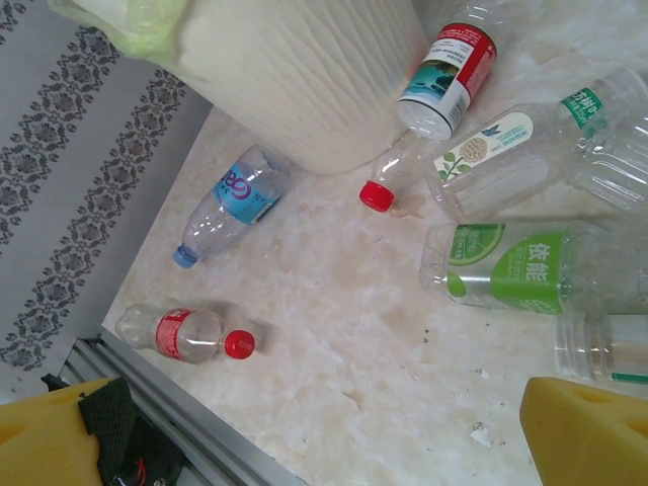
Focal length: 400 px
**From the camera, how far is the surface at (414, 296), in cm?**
36.1 cm.

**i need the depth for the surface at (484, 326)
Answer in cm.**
31.4 cm.

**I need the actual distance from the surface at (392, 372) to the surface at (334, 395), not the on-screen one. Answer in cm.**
6.2 cm.

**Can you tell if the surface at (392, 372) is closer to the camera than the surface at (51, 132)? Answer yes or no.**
Yes.

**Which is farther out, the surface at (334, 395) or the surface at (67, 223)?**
The surface at (67, 223).

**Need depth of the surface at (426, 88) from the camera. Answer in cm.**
37.0 cm.

